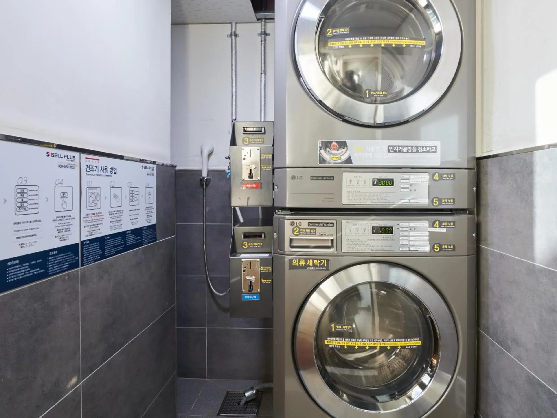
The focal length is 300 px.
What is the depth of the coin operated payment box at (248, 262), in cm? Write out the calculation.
Edges: (251, 218), (251, 318)
True span: about 38.1 cm
Span in pixels = 318 - 218 = 100 px
Depth = focal length * true span / span in pixels = 300 * 38.1 / 100 = 114.3 cm
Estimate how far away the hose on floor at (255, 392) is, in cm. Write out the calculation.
Edges: (238, 404), (273, 383)
True span: about 22.6 cm
Span in pixels = sqrt((273 - 238)^2 + (404 - 383)^2) = 41 px
Depth = focal length * true span / span in pixels = 300 * 22.6 / 41 = 165.4 cm
